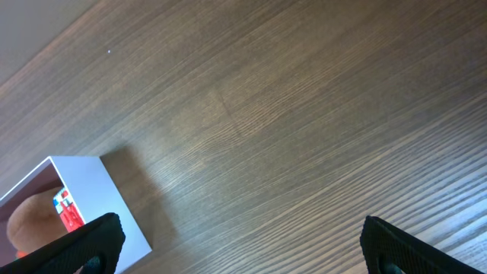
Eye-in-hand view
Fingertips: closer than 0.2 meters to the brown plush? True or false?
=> false
